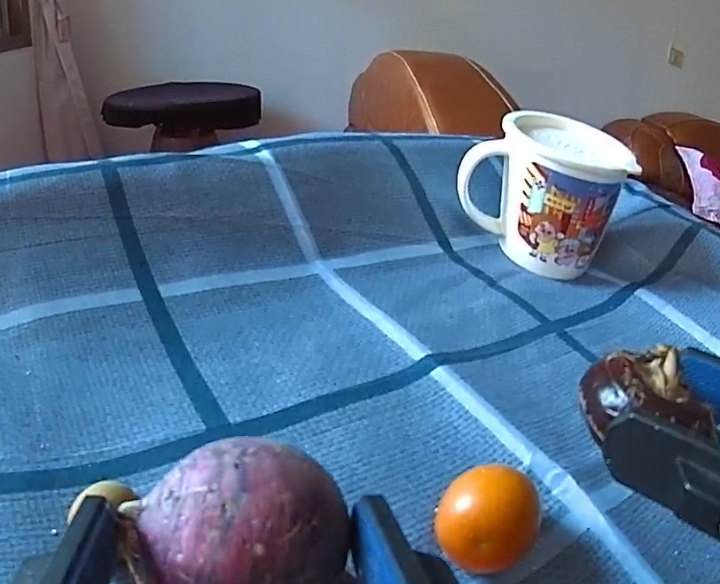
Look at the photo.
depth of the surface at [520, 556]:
15.5 cm
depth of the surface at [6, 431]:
17.5 cm
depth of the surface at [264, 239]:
32.3 cm
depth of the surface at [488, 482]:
16.1 cm
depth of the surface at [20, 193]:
26.8 cm
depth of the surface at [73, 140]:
200.5 cm
